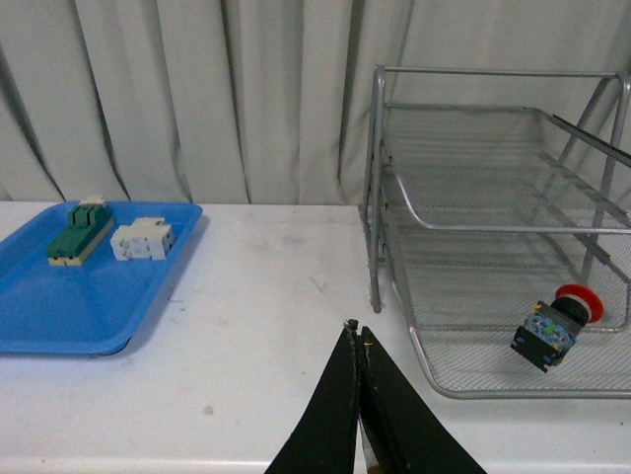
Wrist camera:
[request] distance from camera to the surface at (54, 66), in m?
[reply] About 0.575 m.
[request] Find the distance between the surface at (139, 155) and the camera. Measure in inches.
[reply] 25.9 in from the camera.
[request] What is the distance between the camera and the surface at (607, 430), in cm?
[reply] Depth: 35.6 cm.
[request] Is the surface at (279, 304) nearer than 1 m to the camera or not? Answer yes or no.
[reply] Yes.
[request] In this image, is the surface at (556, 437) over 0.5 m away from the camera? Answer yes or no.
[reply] No.
